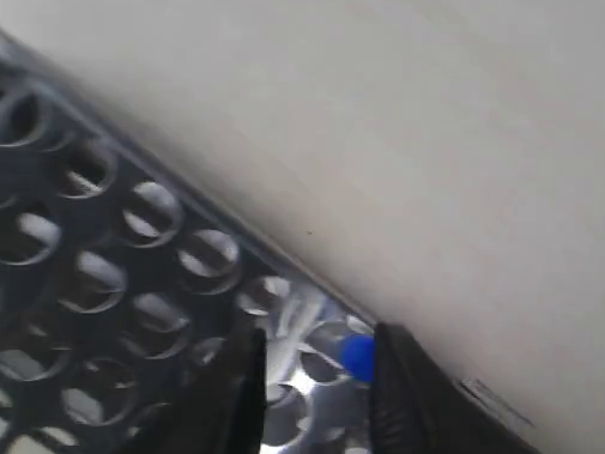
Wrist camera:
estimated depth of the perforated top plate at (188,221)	193 millimetres.
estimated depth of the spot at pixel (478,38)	294 millimetres.
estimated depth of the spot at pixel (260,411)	112 millimetres.
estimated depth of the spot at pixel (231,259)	196 millimetres.
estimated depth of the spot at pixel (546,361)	307 millimetres.
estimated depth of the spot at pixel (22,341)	191 millimetres.
